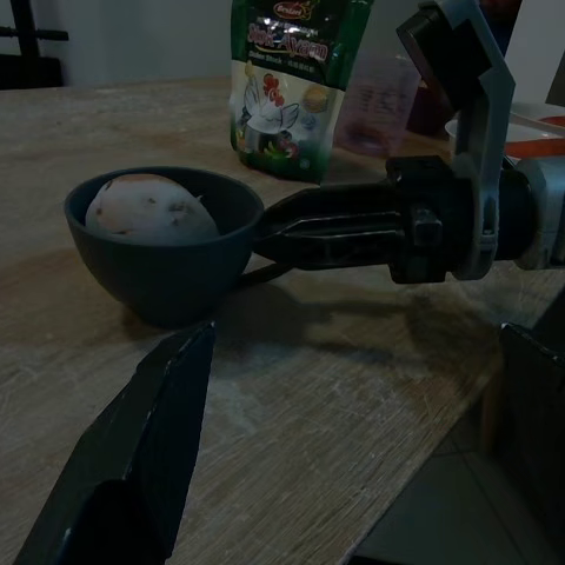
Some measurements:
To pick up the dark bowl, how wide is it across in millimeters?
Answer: 87
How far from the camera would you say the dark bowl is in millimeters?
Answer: 221
